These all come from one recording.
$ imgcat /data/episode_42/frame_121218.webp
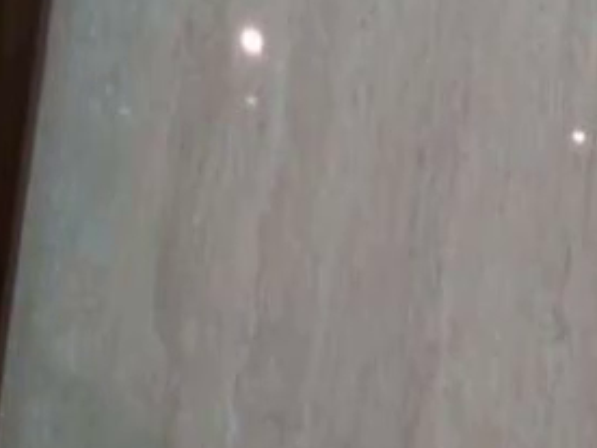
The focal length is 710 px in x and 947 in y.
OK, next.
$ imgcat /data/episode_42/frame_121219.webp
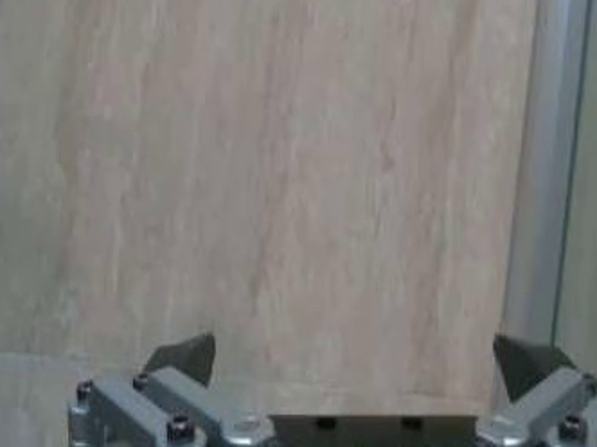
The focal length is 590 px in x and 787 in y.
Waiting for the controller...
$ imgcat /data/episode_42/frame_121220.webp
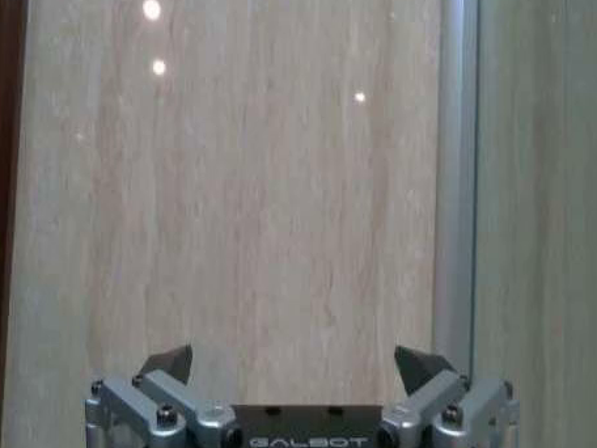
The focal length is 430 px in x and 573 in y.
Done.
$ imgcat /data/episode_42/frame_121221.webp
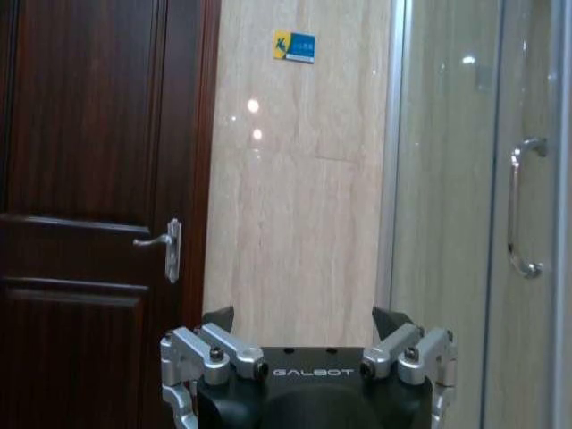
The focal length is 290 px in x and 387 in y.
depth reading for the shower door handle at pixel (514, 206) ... 44 cm
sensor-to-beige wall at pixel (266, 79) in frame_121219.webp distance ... 48 cm
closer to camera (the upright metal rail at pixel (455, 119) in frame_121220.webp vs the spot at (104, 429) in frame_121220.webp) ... The spot at (104, 429) in frame_121220.webp
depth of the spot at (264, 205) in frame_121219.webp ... 49 cm
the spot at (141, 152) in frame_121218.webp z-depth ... 47 cm
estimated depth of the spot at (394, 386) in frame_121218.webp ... 46 cm
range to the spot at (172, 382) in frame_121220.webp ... 14 cm
